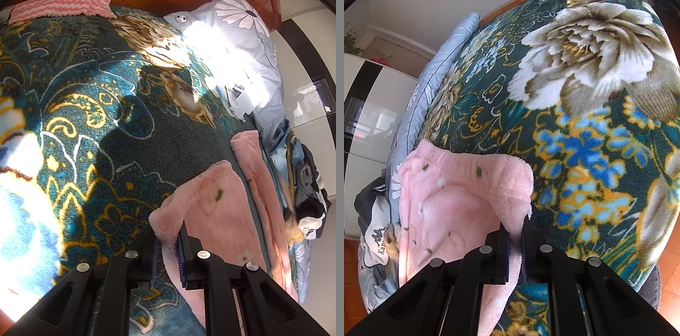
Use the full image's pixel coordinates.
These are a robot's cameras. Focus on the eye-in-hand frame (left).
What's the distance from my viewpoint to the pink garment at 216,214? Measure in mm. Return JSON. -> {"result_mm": 173}
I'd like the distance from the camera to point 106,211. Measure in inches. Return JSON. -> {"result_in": 4.7}
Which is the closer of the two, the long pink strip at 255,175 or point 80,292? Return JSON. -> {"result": "point 80,292"}
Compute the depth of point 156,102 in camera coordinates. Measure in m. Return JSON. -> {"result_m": 0.201}
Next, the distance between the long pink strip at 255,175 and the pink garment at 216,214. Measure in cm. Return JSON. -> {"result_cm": 18.6}
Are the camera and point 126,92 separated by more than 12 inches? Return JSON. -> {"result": false}
